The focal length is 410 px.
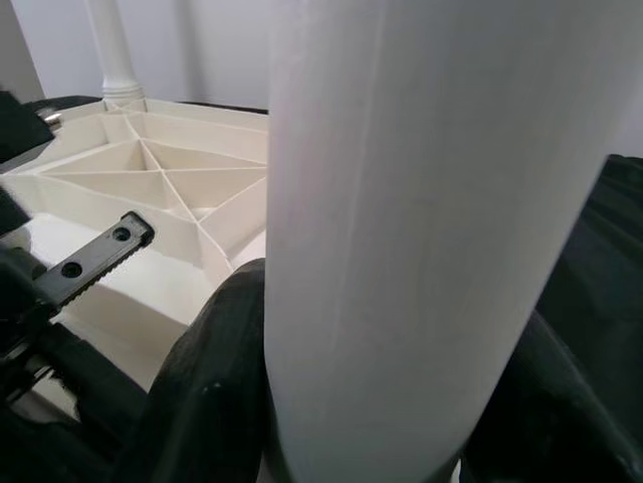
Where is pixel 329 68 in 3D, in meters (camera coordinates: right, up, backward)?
(0.001, 0.021, -0.052)

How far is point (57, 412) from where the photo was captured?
0.136 meters

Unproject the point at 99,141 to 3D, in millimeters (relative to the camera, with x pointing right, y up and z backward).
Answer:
(-252, 108, -460)

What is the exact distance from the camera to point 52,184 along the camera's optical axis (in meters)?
0.305

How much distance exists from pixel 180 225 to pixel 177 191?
0.079 metres

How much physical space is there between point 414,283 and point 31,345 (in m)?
0.134

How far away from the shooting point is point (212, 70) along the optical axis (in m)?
0.625

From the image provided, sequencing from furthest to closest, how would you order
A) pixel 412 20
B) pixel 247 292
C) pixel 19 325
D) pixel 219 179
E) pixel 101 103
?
pixel 101 103 → pixel 219 179 → pixel 19 325 → pixel 247 292 → pixel 412 20

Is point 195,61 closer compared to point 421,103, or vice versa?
point 421,103

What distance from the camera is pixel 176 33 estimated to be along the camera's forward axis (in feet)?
2.043

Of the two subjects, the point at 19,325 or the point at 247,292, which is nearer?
the point at 247,292

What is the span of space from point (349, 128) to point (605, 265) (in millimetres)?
266

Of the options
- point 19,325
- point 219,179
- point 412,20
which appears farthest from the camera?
point 219,179

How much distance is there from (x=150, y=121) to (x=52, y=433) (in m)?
0.409

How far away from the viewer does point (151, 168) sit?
0.385 meters

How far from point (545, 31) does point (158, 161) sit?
1.292 ft

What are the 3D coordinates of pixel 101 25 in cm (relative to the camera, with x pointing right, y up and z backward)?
(-25.4, 24.3, -46.8)

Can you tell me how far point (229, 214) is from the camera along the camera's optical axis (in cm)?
29.4

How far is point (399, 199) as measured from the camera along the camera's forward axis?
54 millimetres

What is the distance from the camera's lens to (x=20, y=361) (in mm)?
132

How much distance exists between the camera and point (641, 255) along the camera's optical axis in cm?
25.1

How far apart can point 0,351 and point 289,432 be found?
0.381 ft
